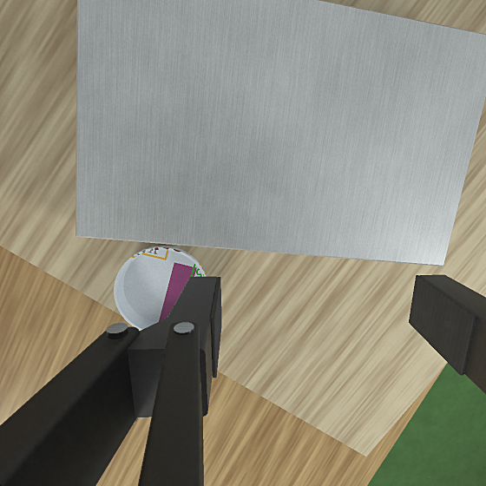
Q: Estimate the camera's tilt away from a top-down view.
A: 15 degrees.
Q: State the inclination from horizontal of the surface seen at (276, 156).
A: 0 degrees.
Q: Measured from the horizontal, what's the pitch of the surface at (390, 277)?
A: 0 degrees.
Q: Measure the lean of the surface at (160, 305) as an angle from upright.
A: 90 degrees.
